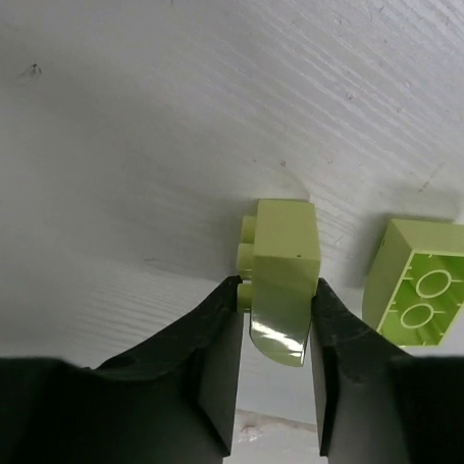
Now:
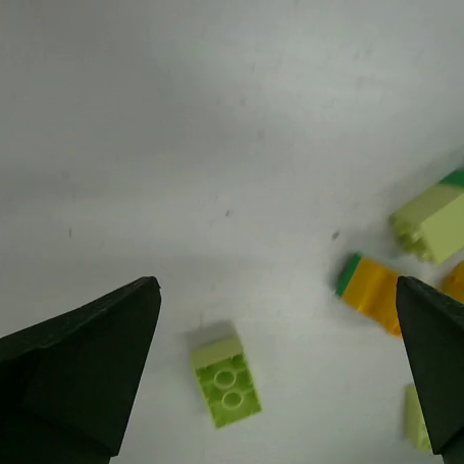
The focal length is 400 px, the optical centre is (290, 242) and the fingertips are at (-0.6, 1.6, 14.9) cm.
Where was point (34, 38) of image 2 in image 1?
out of view
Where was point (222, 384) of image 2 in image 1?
[421, 291]
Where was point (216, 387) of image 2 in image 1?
[414, 291]
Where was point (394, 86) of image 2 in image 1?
out of view
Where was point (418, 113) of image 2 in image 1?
out of view
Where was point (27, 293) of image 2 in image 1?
out of view
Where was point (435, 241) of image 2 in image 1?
out of view
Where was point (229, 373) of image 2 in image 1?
[444, 278]
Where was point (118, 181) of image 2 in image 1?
out of view
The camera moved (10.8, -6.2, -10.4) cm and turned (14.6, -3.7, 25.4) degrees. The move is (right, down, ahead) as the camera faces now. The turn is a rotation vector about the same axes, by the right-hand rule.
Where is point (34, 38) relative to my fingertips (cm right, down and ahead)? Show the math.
In image 1: out of view, so can't triangulate
Estimated depth ≈ 18.8 cm
Right of the camera ≈ -12.2 cm
Down from the camera ≈ -9.7 cm
From the fingertips = (right, down, depth) - fingertips = (-12.2, -9.7, 18.8) - (-0.6, 1.6, 14.9) = (-11.6, -11.3, 3.9) cm
If I closed now, would that point be between the fingertips? no
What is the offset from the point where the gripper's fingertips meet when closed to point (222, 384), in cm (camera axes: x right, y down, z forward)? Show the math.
In image 1: (421, 291)
Lens distortion: small
Without the rotation = (421, 291) rotated by (-14.6, 3.7, -25.4) degrees = (489, 326)
Disparity in x = 489 - 222 = 267 px
Pixels from centre = 489 - 290 = 199 px
Depth = (focal length × move right - pixels from centre × move ahead) / disparity = (400 × 10.8 - 199 × (-10.4)) / 267 = (4320 - (-2069.6)) / 267 = 6389.6 / 267 = 23.9 cm
Right of the camera = (x - centre x) × depth / focal length = (222 - 290) × 23.9 / 400 = -4.1 cm
Down from the camera = (y - centre y) × depth / focal length = (384 - 242) × 23.9 / 400 = 8.5 cm
From the fingertips = (right, down, depth) - fingertips = (-4.1, 8.5, 23.9) - (-0.6, 1.6, 14.9) = (-3.5, 6.9, 9.0) cm
If I closed now, would that point be between the fingertips? no
